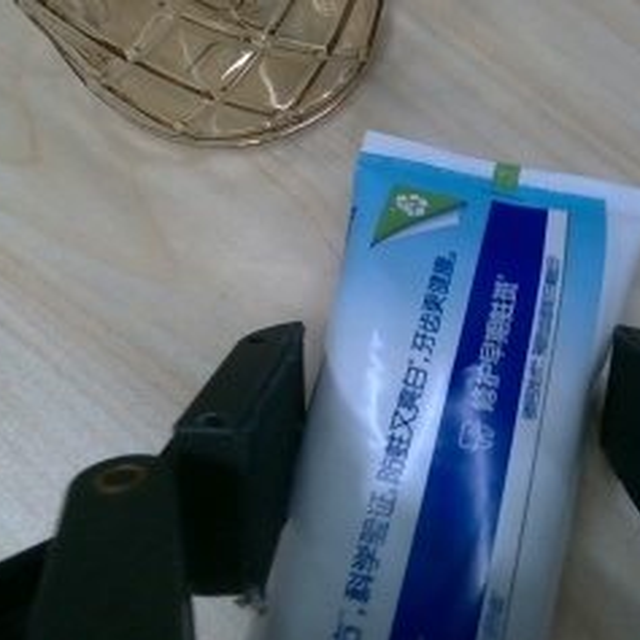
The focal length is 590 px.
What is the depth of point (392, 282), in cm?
8.7
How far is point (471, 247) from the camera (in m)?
0.087
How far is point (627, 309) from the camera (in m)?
0.115
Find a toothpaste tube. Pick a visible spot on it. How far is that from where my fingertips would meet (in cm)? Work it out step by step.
Where the fingertips would meet: pixel (445, 358), depth ≈ 11.2 cm
Toothpaste tube: pixel (492, 252), depth ≈ 8.7 cm
Ahead = object depth - fingertip depth = 8.7 - 11.2 = -2.5 cm
Right of the fingertips ≈ 0.5 cm
Down from the fingertips ≈ -1.7 cm
Straight-line distance = √(ahead² + right² + down²) = √((-2.5)² + 0.5² + (-1.7)²) = 3.1 cm
